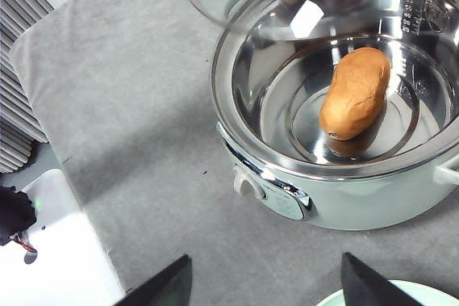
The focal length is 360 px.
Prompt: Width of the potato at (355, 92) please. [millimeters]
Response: 52

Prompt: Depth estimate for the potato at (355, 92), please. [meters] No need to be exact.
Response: 0.32

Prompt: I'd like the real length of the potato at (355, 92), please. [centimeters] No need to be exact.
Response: 9

